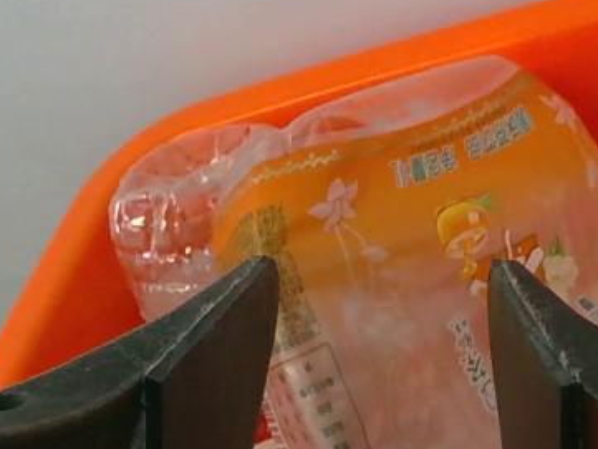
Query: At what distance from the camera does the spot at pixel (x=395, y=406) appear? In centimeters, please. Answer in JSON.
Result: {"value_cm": 15.4}
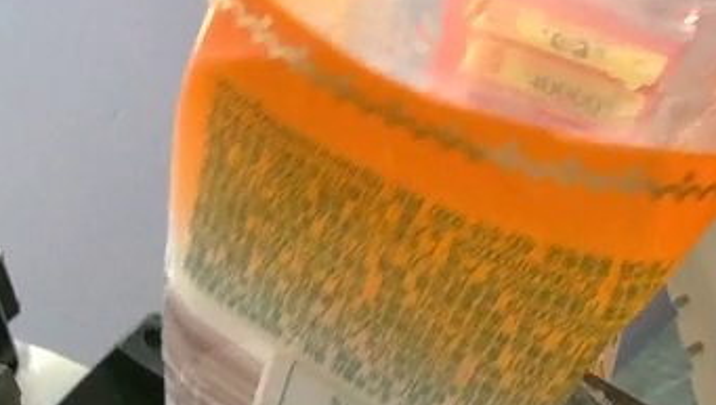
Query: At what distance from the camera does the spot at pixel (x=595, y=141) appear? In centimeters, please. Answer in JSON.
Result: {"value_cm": 8.0}
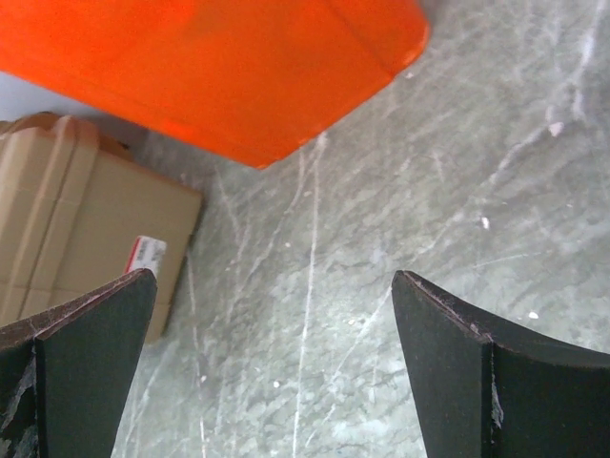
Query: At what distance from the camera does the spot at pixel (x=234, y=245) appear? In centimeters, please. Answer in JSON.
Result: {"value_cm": 46.8}
